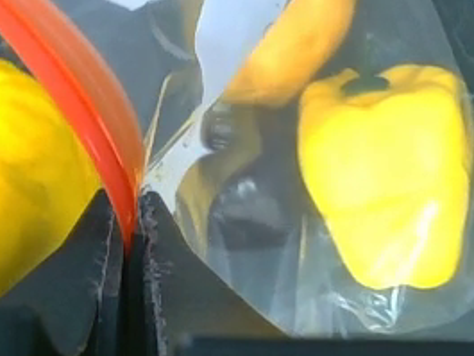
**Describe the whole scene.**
A yellow bell pepper lies on the right under or inside clear, shiny plastic, with another yellow-orange item near the top. On the left, a curved red-orange strip passes in front of a bright yellow object. Dark gripper fingers reach in from the bottom edge against a greyish background.

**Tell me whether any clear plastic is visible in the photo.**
Yes, there is clear plastic.

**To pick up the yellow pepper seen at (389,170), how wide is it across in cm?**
Roughly 6.8cm.

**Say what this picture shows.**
The picture shows a close-up from a gripper's camera of a yellow bell pepper with clear plastic, a curved red-orange strip and other yellow items nearby.

